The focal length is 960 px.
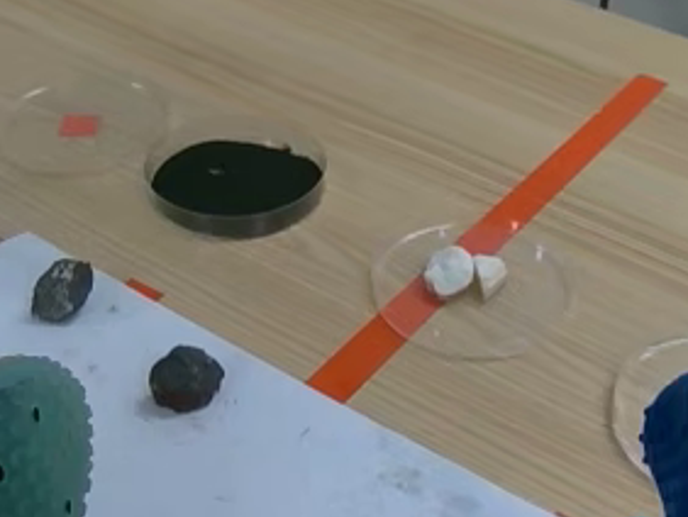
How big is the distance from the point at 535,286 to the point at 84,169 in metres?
0.234

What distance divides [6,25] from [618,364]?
429mm

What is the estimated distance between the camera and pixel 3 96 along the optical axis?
55.8 centimetres

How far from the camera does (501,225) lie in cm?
46.9

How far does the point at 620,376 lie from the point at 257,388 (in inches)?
5.94

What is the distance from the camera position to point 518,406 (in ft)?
1.244

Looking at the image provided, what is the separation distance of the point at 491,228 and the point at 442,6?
0.764ft

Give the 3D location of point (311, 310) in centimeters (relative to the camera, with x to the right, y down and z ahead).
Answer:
(-1.4, 2.4, 42.4)

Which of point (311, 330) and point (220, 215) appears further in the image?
point (220, 215)

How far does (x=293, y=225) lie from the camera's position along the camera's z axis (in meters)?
0.470

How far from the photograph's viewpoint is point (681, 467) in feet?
0.363

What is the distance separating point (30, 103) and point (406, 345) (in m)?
0.269

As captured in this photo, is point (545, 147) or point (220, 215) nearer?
point (220, 215)

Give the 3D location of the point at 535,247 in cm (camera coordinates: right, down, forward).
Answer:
(9.2, -0.5, 45.7)

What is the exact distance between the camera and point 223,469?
14.07 inches

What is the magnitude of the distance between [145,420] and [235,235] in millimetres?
117

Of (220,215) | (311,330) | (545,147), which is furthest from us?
(545,147)

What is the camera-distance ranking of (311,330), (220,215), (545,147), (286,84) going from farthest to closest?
(286,84), (545,147), (220,215), (311,330)

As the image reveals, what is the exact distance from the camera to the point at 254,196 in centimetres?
48.1

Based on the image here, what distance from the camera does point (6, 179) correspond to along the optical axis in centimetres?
49.9

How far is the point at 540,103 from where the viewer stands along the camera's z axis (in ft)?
1.823

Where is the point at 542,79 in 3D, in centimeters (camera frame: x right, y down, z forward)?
(11.9, -10.6, 57.5)
